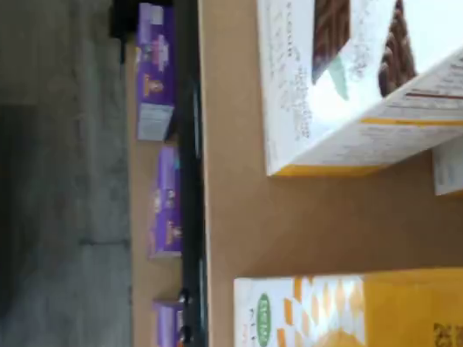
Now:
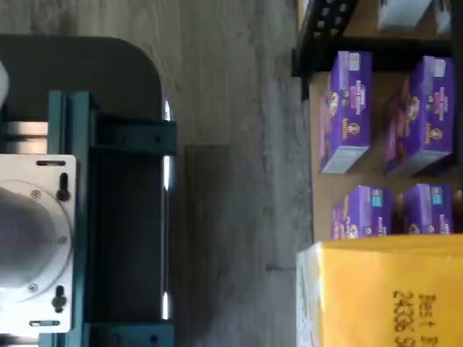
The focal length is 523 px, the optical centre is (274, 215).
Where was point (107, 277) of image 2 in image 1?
out of view
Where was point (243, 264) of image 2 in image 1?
[52, 238]
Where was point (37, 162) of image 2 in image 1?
out of view
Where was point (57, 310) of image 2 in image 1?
out of view
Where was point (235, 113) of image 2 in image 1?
[44, 72]
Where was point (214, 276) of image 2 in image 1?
[15, 252]
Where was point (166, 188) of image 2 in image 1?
out of view
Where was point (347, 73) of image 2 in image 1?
[149, 26]
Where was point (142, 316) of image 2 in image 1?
out of view
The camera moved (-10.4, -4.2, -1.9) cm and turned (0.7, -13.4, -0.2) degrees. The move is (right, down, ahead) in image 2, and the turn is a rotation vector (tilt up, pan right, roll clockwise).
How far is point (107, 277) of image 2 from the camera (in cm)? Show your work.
Same point in image 1: out of view, so can't triangulate
Estimated depth ≈ 63.1 cm
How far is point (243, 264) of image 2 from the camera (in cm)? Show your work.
Same point in image 1: (52, 238)
Lens distortion: small
Without the rotation = (52, 238) rotated by (-0.7, 13.4, 0.2) degrees = (185, 242)
Parallax in x = 185 - 243 = -58 px
Pixels from centre = 185 - 274 = -89 px
Depth = (focal length × move right - pixels from centre × move ahead) / parallax = (523 × (-10.4) - (-89) × (-1.9)) / (-58) = (-5439.2 - 169.1) / (-58) = -5608.3 / (-58) = 96.7 cm
